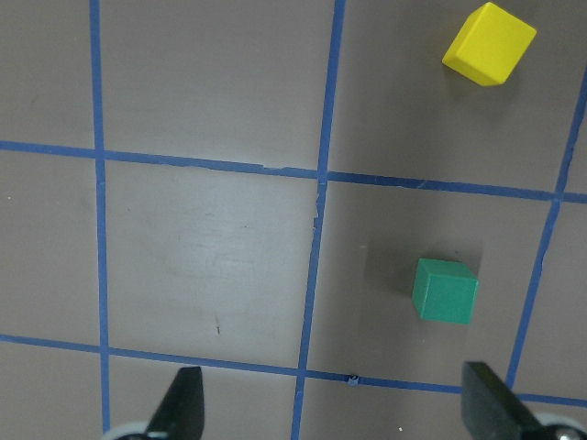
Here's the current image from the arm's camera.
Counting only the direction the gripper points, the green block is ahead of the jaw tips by 254 millimeters.
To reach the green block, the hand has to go right.
